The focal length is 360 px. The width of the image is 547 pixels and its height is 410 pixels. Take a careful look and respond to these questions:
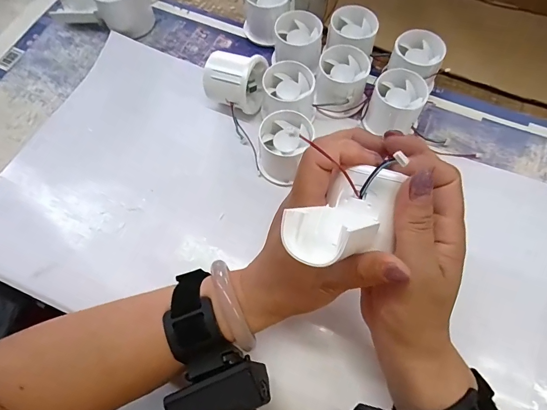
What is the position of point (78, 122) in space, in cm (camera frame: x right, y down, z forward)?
(-20.5, -8.7, 38.4)

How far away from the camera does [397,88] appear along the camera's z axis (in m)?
0.355

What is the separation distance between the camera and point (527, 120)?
374 millimetres

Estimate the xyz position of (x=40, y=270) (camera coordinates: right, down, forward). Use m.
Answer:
(-0.210, 0.059, 0.331)

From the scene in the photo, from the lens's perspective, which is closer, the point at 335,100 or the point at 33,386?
the point at 33,386

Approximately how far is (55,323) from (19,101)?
0.280 metres

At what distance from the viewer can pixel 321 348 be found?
304mm

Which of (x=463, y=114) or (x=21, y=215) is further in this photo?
(x=463, y=114)

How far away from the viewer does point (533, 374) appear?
0.933ft

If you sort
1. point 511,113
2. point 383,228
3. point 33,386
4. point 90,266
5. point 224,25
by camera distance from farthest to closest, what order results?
point 224,25
point 511,113
point 90,266
point 33,386
point 383,228

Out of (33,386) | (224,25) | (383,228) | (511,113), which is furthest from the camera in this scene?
(224,25)

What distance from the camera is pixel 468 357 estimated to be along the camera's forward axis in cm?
30.9

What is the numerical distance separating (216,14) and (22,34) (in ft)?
0.783

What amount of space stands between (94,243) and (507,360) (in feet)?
1.261

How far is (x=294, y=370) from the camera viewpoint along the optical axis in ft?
0.954

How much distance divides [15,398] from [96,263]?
0.403 feet

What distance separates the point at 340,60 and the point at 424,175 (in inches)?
9.00

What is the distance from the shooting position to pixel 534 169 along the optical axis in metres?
0.351

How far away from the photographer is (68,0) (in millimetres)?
449

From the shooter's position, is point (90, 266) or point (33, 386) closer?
point (33, 386)

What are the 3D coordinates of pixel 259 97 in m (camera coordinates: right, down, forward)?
(-0.015, -0.116, 0.385)

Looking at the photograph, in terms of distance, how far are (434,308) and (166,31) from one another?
0.434m

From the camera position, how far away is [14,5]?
1.523 ft
